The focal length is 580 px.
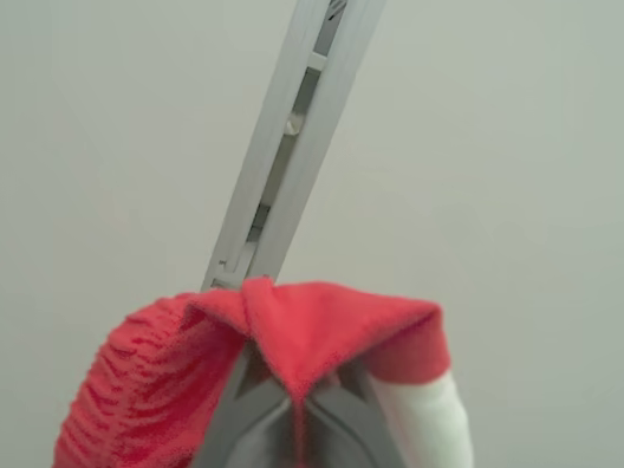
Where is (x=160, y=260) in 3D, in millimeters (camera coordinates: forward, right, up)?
(614, -163, -28)

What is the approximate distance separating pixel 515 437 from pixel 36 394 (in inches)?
22.94

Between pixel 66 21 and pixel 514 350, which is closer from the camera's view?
pixel 66 21

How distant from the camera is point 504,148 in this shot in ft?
2.02

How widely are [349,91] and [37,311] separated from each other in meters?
0.41

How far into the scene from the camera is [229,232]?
60.7 cm

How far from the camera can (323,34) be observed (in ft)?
1.88

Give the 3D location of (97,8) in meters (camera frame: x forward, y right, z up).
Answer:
(0.534, -0.199, 0.210)

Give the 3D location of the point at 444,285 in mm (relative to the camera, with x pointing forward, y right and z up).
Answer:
(647, 148, -57)

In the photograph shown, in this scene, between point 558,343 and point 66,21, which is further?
point 558,343

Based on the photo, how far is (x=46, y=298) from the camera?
0.61 metres

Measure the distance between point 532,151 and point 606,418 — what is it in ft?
1.20

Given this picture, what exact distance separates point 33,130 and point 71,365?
266 mm

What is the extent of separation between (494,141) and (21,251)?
50.8cm

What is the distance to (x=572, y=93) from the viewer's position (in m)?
0.61

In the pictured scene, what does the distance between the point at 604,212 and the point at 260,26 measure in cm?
42.1

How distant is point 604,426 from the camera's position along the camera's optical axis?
733 mm

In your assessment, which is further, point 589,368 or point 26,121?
point 589,368

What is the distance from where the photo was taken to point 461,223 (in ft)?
2.07

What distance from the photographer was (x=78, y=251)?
1.958 ft

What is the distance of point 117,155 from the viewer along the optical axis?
57.1 cm
